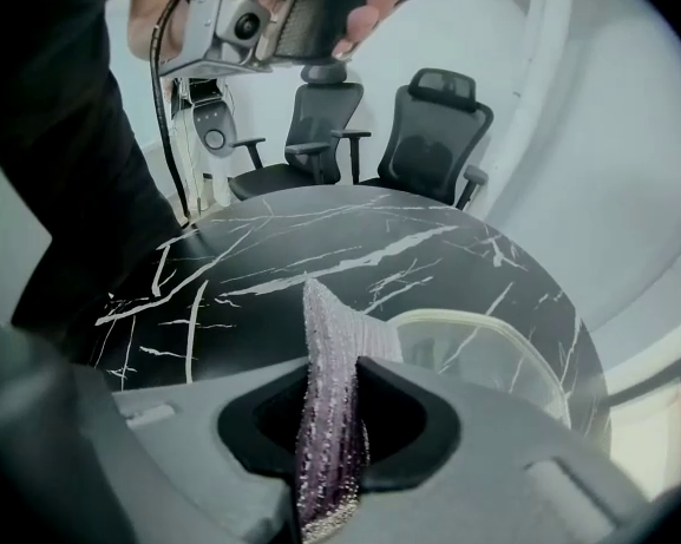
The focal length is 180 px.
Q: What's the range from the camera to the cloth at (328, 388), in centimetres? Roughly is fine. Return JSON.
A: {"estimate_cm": 8}
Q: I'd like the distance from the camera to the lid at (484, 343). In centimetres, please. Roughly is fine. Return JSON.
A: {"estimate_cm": 15}
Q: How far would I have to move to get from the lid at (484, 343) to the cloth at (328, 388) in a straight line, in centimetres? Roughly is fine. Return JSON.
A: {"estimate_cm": 18}
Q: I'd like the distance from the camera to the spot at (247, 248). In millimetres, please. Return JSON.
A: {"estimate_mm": 213}
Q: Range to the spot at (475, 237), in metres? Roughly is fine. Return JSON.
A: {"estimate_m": 0.28}
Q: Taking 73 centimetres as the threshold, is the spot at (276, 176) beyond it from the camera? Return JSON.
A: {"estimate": true}
